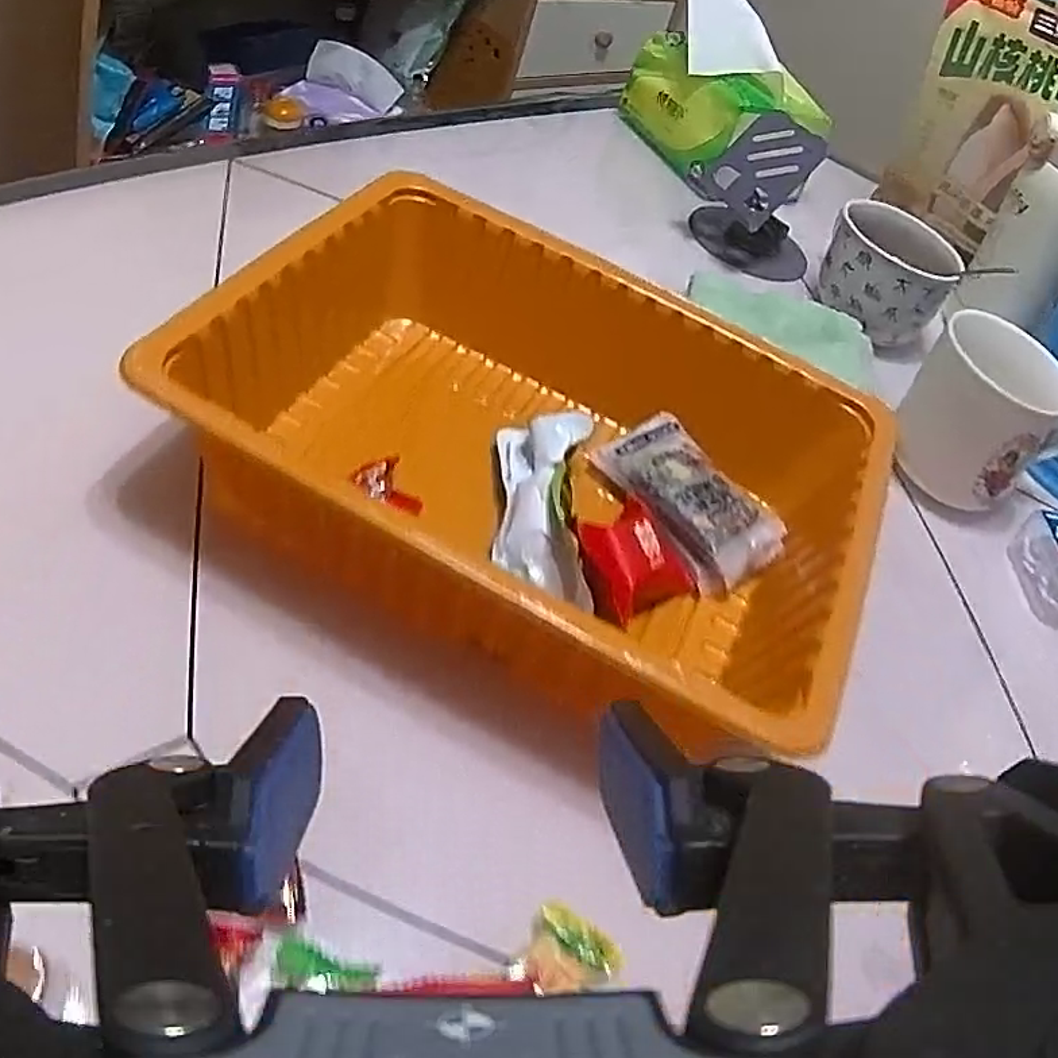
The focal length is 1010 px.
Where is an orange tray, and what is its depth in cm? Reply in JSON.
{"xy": [410, 324], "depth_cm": 51.0}
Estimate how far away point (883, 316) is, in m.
0.584
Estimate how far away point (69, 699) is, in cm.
32.2
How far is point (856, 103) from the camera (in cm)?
121.8
